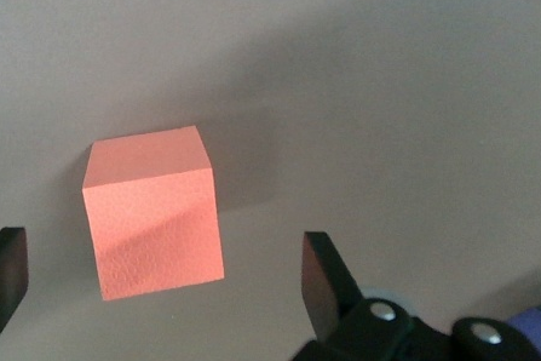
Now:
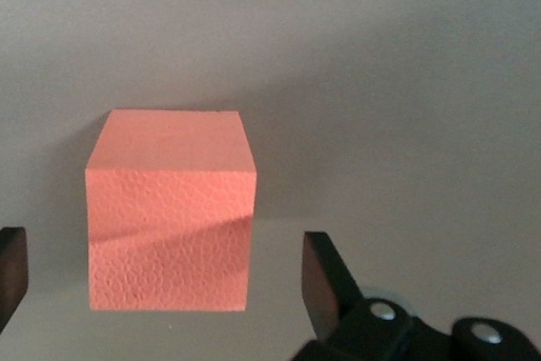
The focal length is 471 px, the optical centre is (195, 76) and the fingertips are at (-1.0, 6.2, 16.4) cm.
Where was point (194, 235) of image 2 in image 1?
[173, 225]
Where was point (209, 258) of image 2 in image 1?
[189, 240]
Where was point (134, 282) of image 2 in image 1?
[134, 271]
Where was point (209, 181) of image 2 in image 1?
[177, 181]
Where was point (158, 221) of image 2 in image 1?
[144, 219]
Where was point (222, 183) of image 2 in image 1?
[186, 181]
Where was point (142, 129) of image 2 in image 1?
[120, 152]
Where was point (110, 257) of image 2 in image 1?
[112, 255]
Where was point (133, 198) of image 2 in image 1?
[122, 205]
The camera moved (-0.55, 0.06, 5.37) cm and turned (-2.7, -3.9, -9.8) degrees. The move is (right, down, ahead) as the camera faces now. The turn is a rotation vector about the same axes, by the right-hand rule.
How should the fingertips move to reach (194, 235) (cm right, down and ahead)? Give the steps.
Match in image 1: (173, 225)
Lens distortion: small
Without the rotation = (173, 225) rotated by (2.7, 3.9, 9.8) degrees = (182, 198)
Shift in y = 198 - 235 = -37 px
Pixels from centre = 198 - 76 = 122 px
Depth = (focal length × move down - pixels from centre × move ahead) / shift = (471 × 0.06 - 122 × 5.37) / (-37) = (28.26 - 655.14) / (-37) = -626.88 / (-37) = 16.9 cm
Right of the camera = (x - centre x) × depth / focal length = (194 - 195) × 16.9 / 471 = 0.0 cm
Down from the camera = (y - centre y) × depth / focal length = (235 - 76) × 16.9 / 471 = 5.7 cm
Offset = (right, down, depth) - fingertips = (0.0, 5.7, 16.9) - (-1.0, 6.2, 16.4) = (1.0, -0.5, 0.5) cm
Between the fingers? maybe
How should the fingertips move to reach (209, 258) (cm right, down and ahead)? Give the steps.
Match in image 1: (189, 240)
Lens distortion: small
Without the rotation = (189, 240) rotated by (2.7, 3.9, 9.8) degrees = (195, 215)
Shift in y = 215 - 258 = -43 px
Pixels from centre = 215 - 76 = 139 px
Depth = (focal length × move down - pixels from centre × move ahead) / shift = (471 × 0.06 - 139 × 5.37) / (-43) = (28.26 - 746.43) / (-43) = -718.17 / (-43) = 16.7 cm
Right of the camera = (x - centre x) × depth / focal length = (209 - 195) × 16.7 / 471 = 0.5 cm
Down from the camera = (y - centre y) × depth / focal length = (258 - 76) × 16.7 / 471 = 6.5 cm
Offset = (right, down, depth) - fingertips = (0.5, 6.5, 16.7) - (-1.0, 6.2, 16.4) = (1.5, 0.3, 0.3) cm
Between the fingers? yes
